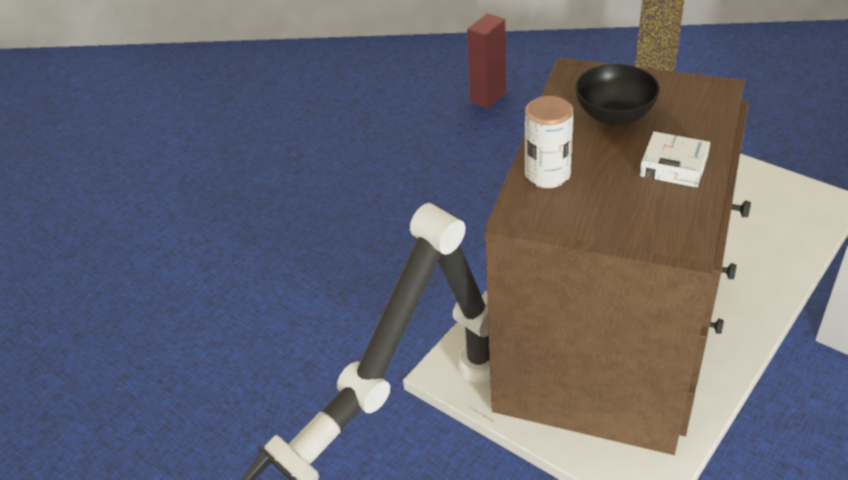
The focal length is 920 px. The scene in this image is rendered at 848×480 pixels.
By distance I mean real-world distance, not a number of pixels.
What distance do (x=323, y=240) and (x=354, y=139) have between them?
0.528 metres

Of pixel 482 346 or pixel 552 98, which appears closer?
pixel 552 98

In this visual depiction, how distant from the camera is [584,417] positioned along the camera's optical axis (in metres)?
1.503

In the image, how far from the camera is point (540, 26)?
148.88 inches

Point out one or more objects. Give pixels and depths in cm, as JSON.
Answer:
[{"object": "can", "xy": [548, 141], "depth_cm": 128.2}]

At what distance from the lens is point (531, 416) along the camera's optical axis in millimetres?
1549

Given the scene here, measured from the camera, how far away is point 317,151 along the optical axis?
3.314 meters

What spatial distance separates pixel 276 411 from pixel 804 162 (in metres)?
1.906

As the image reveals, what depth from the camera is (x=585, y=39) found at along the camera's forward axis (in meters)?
3.716

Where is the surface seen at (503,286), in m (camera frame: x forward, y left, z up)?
(1.351, -0.116, -0.068)

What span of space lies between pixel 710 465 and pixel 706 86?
1155 mm

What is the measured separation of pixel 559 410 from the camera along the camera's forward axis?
1512mm

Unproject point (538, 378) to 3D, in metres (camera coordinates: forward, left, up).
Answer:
(1.473, -0.182, -0.221)

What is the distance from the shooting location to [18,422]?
2537mm

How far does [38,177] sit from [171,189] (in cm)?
51.9

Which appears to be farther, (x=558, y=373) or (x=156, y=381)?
(x=156, y=381)

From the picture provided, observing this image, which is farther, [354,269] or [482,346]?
[354,269]

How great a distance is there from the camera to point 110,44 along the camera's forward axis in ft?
12.970
